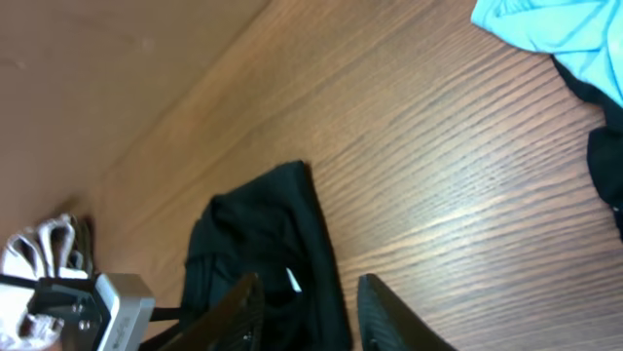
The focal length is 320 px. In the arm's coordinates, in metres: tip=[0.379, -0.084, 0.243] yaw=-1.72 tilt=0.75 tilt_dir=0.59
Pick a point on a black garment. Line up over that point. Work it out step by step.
Black garment: at (258, 234)
Where the gripper would land: (448, 233)
Offset right in the picture ≈ -0.228 m
Offset up in the picture ≈ -0.010 m
Picture right, in the arm's axes = (cos(yaw), sin(yaw)) = (cos(-1.72), sin(-1.72)) = (-0.149, -0.989)
Picture up, in the arm's axes = (-sin(yaw), cos(yaw)) = (0.989, -0.149)
Move = offset right · picture right + offset up · picture up = -0.228 · (-0.149, -0.989) + (-0.010) · (0.989, -0.149) = (0.024, 0.227) m
Target = tip + move = (0.379, -0.084) + (0.024, 0.227) = (0.403, 0.143) m
Distance to move = √(0.024² + 0.227²) = 0.228 m
Lined up before the move (within 0.02 m)? 0.228 ≥ 0.02, so no
